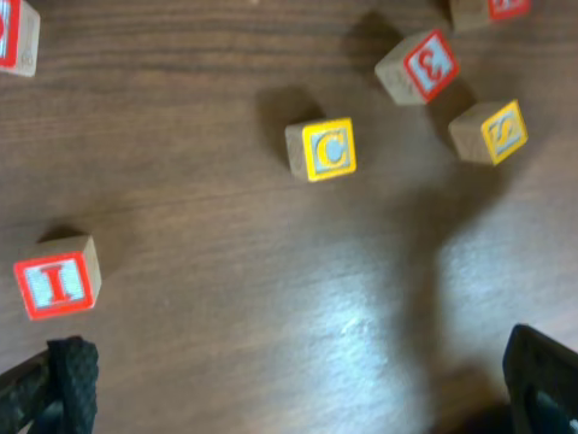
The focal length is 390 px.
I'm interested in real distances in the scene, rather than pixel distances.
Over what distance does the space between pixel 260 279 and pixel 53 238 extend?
12.2 centimetres

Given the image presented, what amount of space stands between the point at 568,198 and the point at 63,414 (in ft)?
1.252

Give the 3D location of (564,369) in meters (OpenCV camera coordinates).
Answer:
(0.052, 0.029, 0.073)

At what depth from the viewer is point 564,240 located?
1.115ft

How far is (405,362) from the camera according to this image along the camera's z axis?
314 millimetres

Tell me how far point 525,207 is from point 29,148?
34.6 centimetres

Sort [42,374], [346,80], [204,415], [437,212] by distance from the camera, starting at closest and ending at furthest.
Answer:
[42,374] → [346,80] → [204,415] → [437,212]

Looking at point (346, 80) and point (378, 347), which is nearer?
point (346, 80)

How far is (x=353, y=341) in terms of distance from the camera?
0.293 metres

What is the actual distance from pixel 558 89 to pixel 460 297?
6.98 inches

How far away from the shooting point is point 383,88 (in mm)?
252

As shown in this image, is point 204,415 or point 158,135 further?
point 204,415

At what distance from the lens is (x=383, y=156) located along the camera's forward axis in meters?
0.263

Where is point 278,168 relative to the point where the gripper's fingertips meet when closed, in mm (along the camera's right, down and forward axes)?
(-5, -64, 147)

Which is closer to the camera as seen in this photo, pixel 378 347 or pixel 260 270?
pixel 260 270

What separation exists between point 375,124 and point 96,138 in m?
0.167

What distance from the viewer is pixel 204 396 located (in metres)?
0.264

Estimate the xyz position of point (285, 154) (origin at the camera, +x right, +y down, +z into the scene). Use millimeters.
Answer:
(-2, -38, 242)

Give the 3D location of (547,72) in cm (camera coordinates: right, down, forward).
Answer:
(19.4, -10.8, 29.1)

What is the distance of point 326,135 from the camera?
216 millimetres

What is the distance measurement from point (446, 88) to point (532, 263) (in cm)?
17.7

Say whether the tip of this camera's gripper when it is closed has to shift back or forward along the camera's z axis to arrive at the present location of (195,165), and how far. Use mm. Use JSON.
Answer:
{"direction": "forward", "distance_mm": 131}

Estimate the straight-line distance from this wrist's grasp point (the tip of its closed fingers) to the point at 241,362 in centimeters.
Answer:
18.6

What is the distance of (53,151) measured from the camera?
20.2cm

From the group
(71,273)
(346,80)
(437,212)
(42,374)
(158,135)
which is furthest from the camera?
(437,212)

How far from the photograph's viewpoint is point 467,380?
1.128 ft

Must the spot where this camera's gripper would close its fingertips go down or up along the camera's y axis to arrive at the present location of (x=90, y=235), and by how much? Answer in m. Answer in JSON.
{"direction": "up", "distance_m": 0.023}
